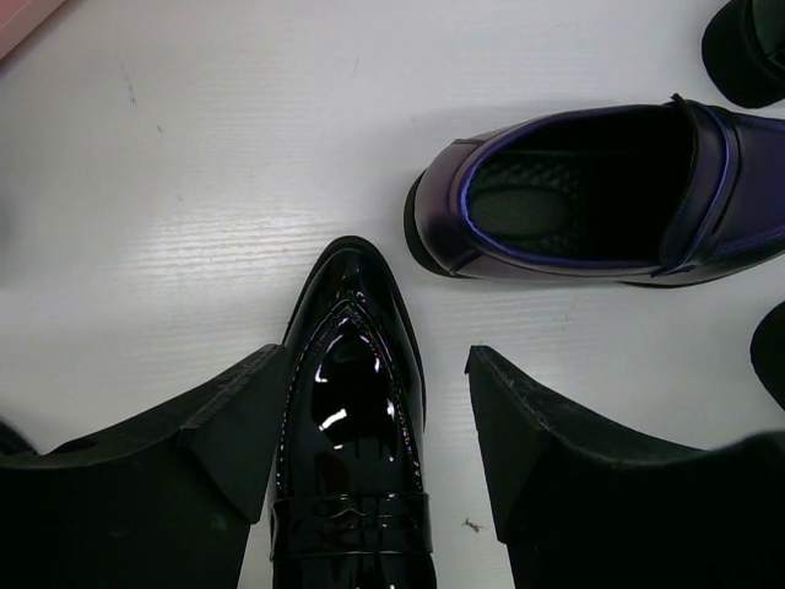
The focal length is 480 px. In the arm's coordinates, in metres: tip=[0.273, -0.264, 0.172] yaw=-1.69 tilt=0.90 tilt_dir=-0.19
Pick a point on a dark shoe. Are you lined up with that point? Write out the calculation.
Dark shoe: at (642, 195)
Spot straight below the gripper: (368, 332)
Offset right in the image ~ 0.141 m
Offset up in the image ~ 0.070 m
Image right, in the arm's axes = (cos(yaw), sin(yaw)) = (cos(-1.69), sin(-1.69)) = (-0.119, -0.993)
Image up, in the arm's axes = (-sin(yaw), cos(yaw)) = (0.993, -0.119)
Move = offset right * image right + offset up * image up = 0.141 * (-0.119, -0.993) + 0.070 * (0.993, -0.119) = (0.053, -0.148) m
Goal = tip + move = (0.273, -0.264) + (0.053, -0.148) = (0.326, -0.412) m
Length of the move = sqrt(0.053**2 + (-0.148)**2) = 0.157 m
Lined up (within 0.02 m)? 0.157 >= 0.02, so no
